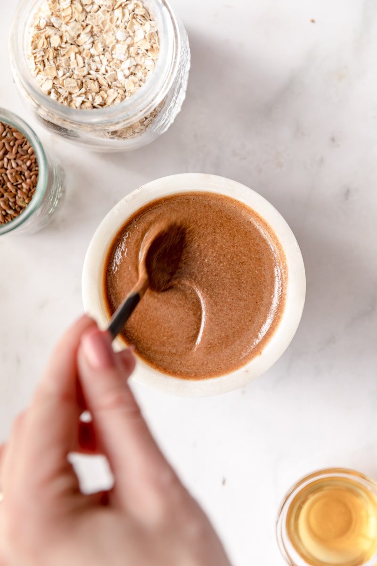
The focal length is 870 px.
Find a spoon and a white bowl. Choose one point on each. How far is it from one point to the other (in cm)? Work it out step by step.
Spoon: pixel (152, 268), depth ≈ 38.4 cm
White bowl: pixel (208, 187), depth ≈ 39.4 cm
Gap across the image ≈ 4.5 cm
Depth gap = 39.4 − 38.4 = 1.0 cm
Total distance = √(gap across the image² + depth gap²) = √(4.5² + 1.0²) = 4.6 cm
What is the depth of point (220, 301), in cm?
39.5
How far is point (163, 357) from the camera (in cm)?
39.8
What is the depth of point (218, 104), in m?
0.430
